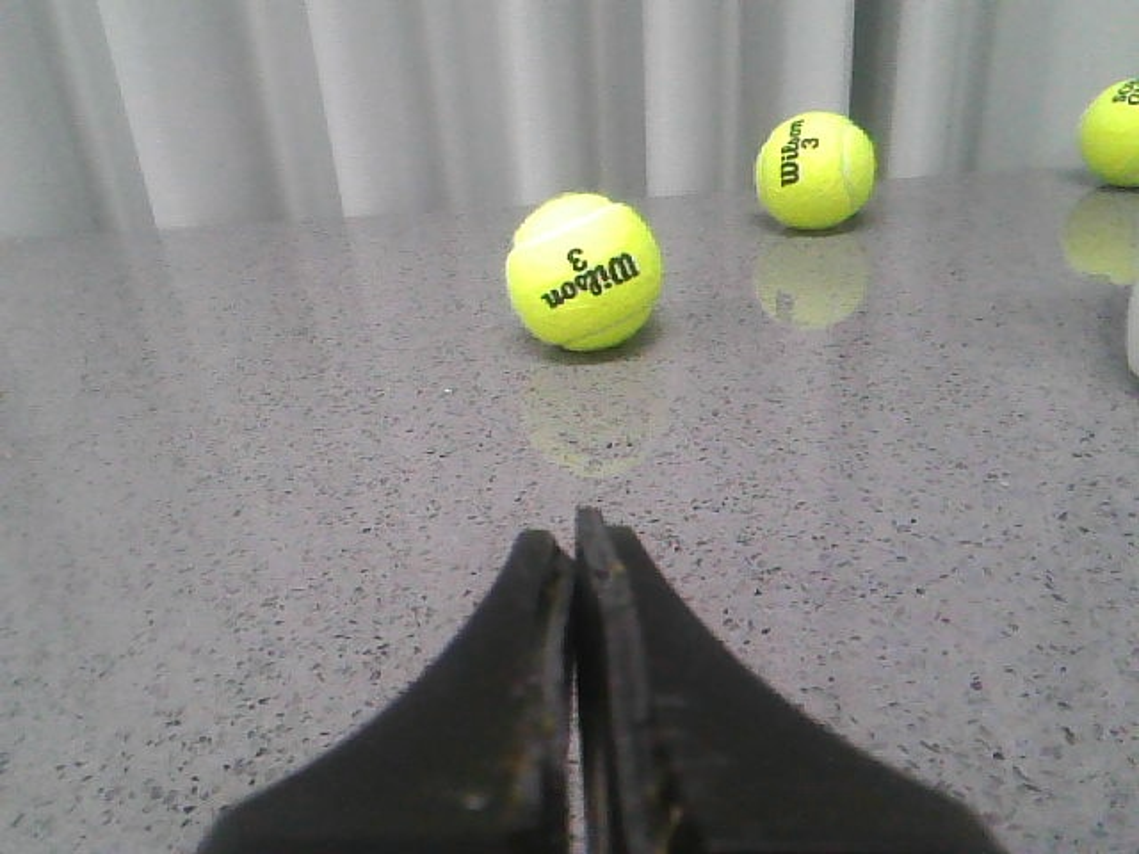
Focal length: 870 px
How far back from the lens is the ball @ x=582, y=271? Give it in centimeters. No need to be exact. That's 36 centimeters.
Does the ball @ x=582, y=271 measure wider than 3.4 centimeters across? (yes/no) Yes
